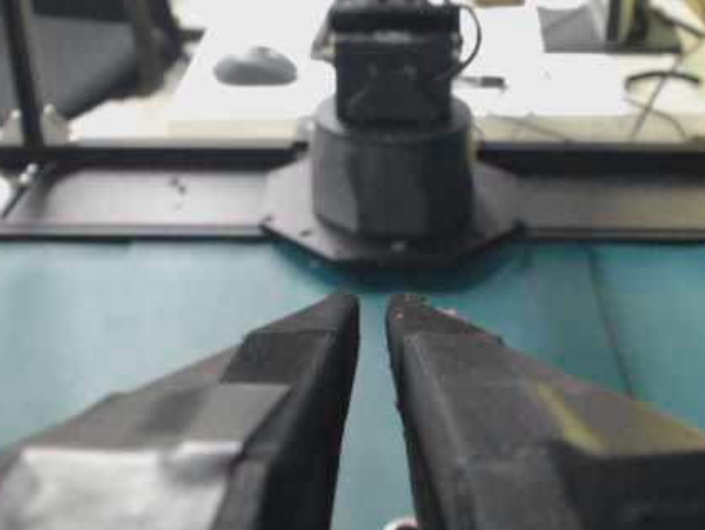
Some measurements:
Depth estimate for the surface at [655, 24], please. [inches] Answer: 50.6 inches
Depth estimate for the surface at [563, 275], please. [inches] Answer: 29.1 inches
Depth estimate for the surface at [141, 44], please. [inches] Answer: 71.1 inches
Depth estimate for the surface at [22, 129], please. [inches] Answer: 35.9 inches
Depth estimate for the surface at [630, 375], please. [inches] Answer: 25.0 inches
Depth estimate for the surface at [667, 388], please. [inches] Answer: 24.5 inches
